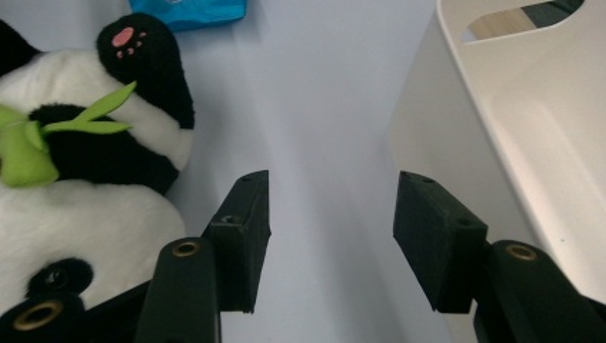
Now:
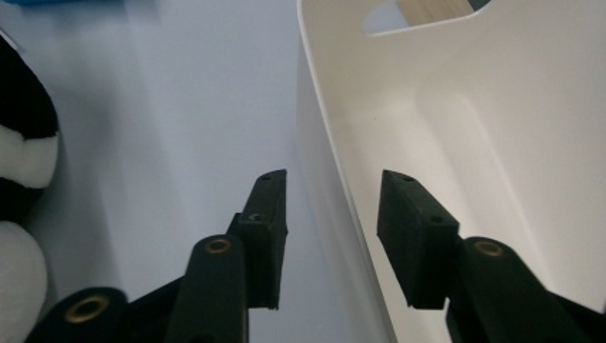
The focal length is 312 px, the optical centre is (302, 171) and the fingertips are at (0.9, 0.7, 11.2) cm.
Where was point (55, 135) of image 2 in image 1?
[193, 129]
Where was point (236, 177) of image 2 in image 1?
[328, 175]
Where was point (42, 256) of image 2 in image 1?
[182, 221]
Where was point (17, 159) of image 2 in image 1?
[175, 143]
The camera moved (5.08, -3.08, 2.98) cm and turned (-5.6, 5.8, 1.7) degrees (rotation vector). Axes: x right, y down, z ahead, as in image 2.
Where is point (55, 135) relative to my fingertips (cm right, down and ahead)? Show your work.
In image 1: (193, 129)
Lens distortion: small
With the camera's turn undone = (193, 129) rotated by (5.6, -5.8, -1.7) degrees = (152, 99)
Disparity in x = 152 - 55 = 97 px
Pixels from centre = 152 - 302 = -150 px
Depth = (focal length × move right - pixels from centre × move ahead) / disparity = (312 × 5.08 - (-150) × 2.98) / 97 = (1584.96 - (-447)) / 97 = 2031.96 / 97 = 20.9 cm
Right of the camera ≈ -16.8 cm
Down from the camera ≈ -2.5 cm
From the fingertips = (right, down, depth) - fingertips = (-16.8, -2.5, 20.9) - (0.9, 0.7, 11.2) = (-17.7, -3.2, 9.7) cm
Would closing now pinch that exact spot? no
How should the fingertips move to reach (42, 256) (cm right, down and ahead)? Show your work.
In image 1: (182, 221)
Lens distortion: small
With the camera's turn undone = (182, 221) rotated by (5.6, -5.8, -1.7) degrees = (147, 196)
Disparity in x = 147 - 42 = 105 px
Pixels from centre = 147 - 302 = -155 px
Depth = (focal length × move right - pixels from centre × move ahead) / disparity = (312 × 5.08 - (-155) × 2.98) / 105 = (1584.96 - (-461.9)) / 105 = 2046.86 / 105 = 19.5 cm
Right of the camera ≈ -16.5 cm
Down from the camera ≈ 5.4 cm
From the fingertips = (right, down, depth) - fingertips = (-16.5, 5.4, 19.5) - (0.9, 0.7, 11.2) = (-17.4, 4.7, 8.3) cm
Would closing now pinch that exact spot? no
